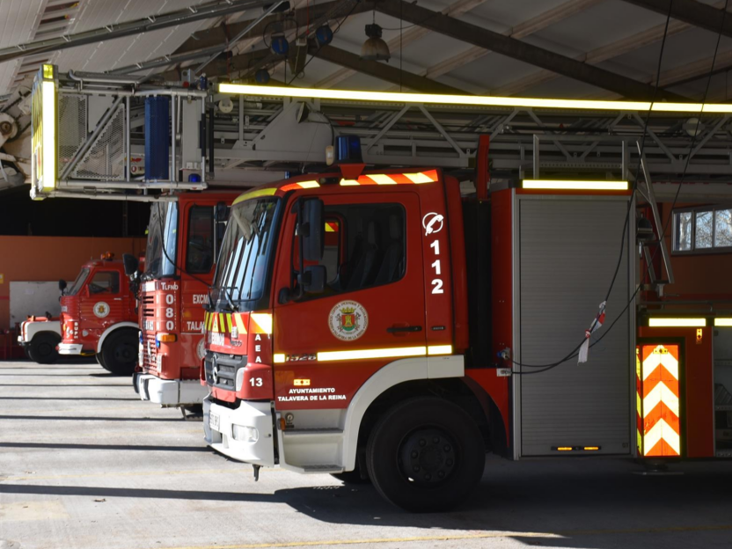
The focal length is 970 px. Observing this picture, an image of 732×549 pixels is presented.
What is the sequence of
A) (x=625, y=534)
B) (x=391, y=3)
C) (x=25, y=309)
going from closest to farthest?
(x=625, y=534)
(x=391, y=3)
(x=25, y=309)

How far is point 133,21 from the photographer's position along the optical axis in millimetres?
13284

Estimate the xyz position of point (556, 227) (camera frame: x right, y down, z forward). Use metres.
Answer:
(1.54, -0.38, 7.80)

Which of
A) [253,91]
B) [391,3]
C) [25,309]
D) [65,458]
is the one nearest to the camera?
[253,91]

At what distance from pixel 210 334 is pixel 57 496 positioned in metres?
2.01

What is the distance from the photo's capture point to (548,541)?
6763 mm

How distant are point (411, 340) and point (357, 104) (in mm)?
2967

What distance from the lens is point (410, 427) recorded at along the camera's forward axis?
7428 millimetres

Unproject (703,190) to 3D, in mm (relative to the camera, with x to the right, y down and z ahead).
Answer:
(3414, -850, 9729)

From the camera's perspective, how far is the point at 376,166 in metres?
7.90

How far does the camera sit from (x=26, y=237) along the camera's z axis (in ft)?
96.9

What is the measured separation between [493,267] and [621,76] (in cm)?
1152

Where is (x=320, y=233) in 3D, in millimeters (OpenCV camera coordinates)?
(-330, -298, 7079)

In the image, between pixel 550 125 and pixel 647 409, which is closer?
pixel 647 409

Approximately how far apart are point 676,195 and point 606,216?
1684 mm

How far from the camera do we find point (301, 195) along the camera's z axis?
7.38 meters

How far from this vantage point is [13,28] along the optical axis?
11838 millimetres

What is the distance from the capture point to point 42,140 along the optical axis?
835 cm

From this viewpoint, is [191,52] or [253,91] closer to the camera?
[253,91]

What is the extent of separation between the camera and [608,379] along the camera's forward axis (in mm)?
7812

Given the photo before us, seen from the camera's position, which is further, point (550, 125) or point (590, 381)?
point (550, 125)

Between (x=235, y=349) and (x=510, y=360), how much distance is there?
218 cm

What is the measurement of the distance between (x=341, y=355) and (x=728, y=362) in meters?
3.34
